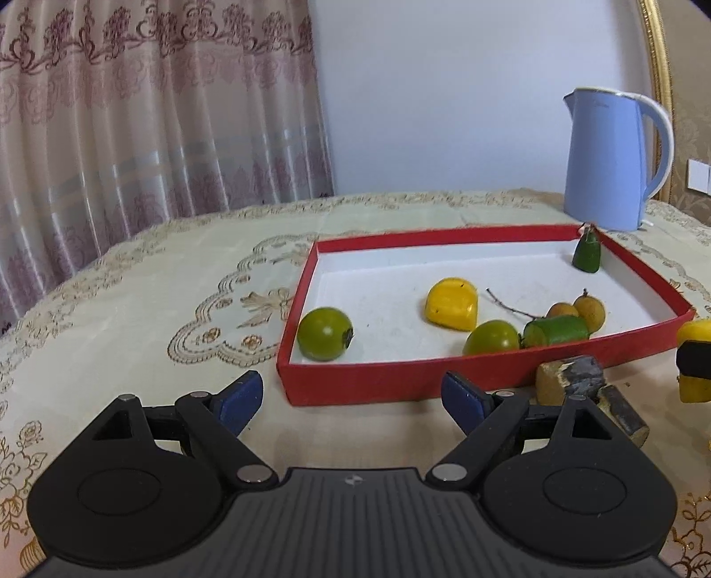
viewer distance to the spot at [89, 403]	189mm
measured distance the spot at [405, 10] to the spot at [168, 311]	1265mm
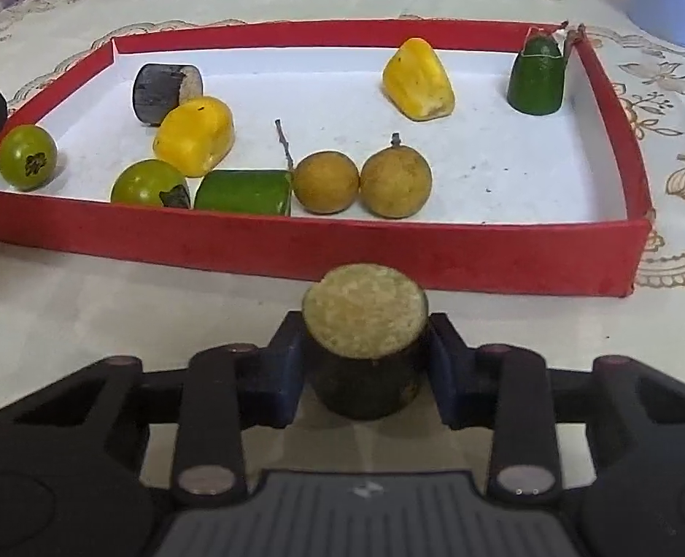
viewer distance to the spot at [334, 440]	151mm
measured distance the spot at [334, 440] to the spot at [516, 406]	84mm
